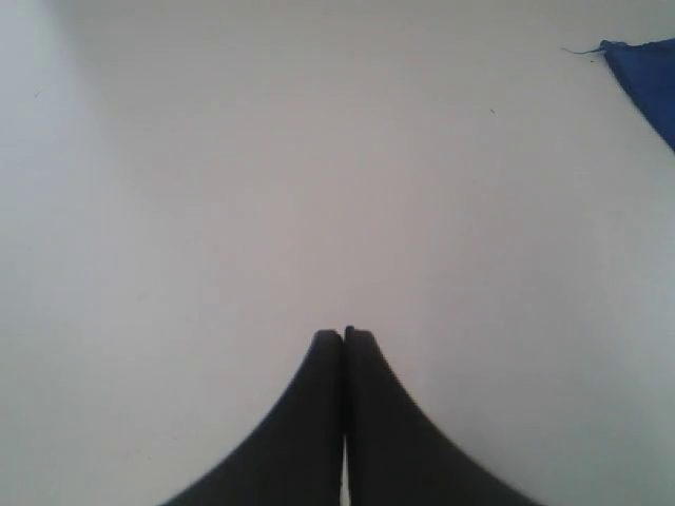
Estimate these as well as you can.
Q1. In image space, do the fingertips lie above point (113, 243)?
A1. no

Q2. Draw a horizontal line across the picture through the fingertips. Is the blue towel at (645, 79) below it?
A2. no

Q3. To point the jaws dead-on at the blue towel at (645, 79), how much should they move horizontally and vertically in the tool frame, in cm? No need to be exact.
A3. right by 23 cm, then up by 4 cm

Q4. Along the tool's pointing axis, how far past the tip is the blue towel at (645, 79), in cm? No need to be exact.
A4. 31 cm

